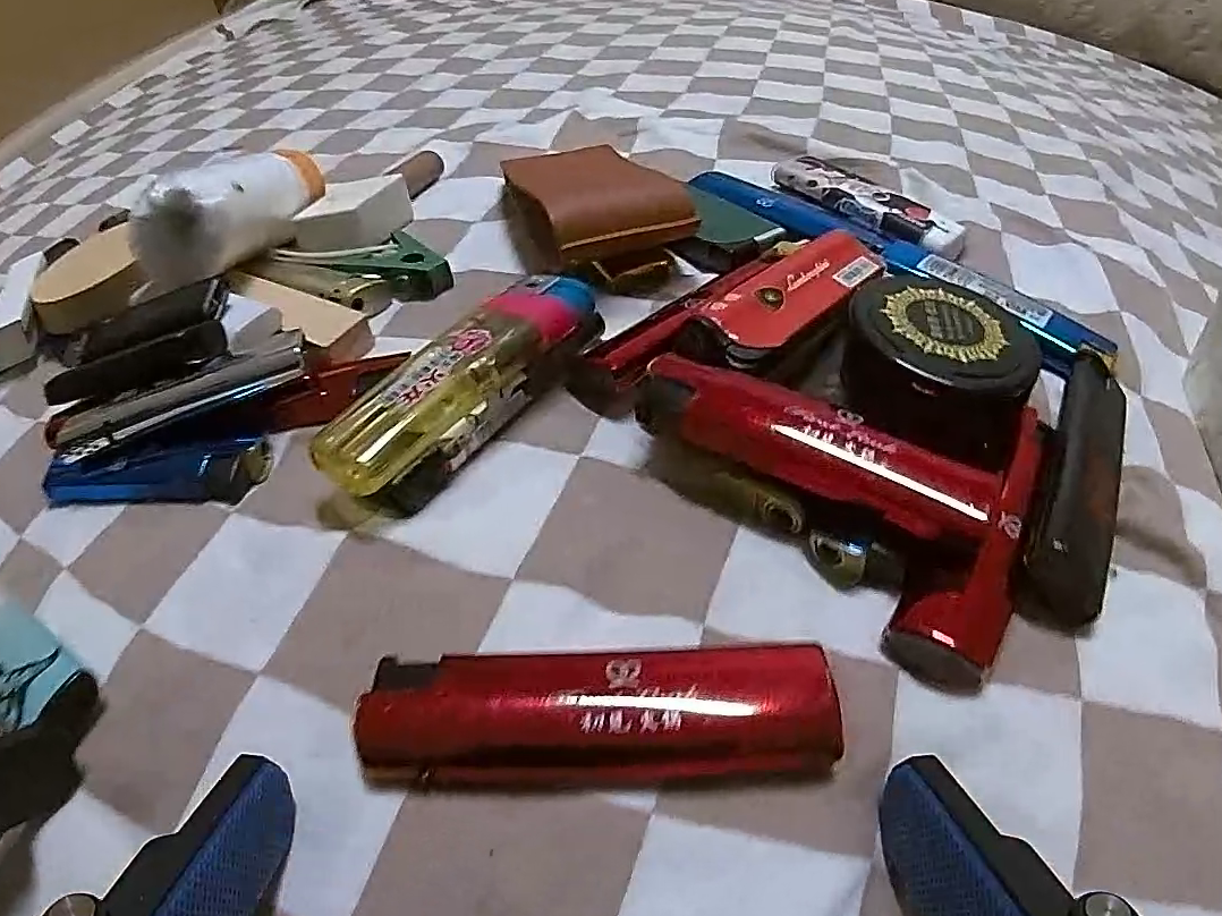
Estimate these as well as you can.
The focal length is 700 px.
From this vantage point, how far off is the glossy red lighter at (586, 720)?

10.9 cm

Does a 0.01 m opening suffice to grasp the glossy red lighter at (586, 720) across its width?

no

